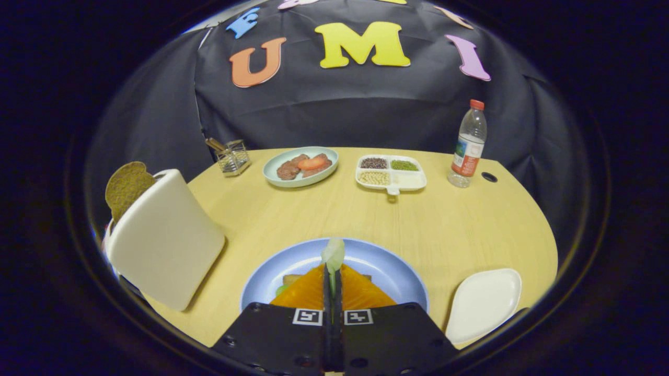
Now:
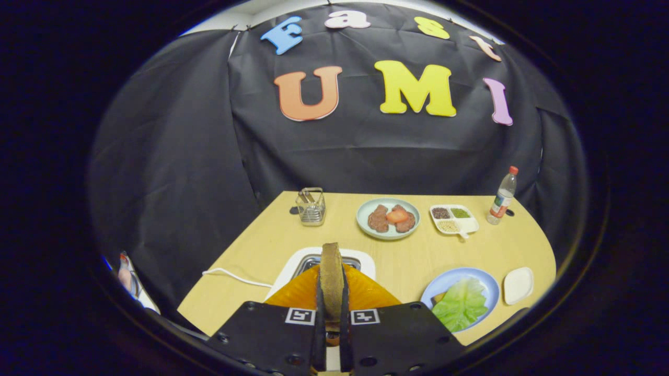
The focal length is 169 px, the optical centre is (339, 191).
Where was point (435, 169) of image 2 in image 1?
[388, 123]
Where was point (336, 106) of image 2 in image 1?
[278, 69]
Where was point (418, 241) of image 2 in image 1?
[324, 193]
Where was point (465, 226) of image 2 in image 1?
[403, 181]
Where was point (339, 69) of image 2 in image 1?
[284, 39]
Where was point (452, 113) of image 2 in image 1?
[405, 62]
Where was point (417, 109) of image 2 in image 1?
[361, 61]
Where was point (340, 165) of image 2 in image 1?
[281, 123]
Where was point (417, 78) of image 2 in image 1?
[360, 34]
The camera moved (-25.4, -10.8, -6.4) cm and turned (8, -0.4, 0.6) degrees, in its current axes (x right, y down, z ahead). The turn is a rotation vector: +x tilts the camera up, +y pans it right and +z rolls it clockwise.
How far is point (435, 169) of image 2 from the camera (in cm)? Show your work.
Same point in image 1: (388, 123)
Lens distortion: too large to triangulate
Depth: about 68.9 cm
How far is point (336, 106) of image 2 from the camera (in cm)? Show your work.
Same point in image 1: (278, 69)
Lens distortion: too large to triangulate
Depth: about 63.5 cm
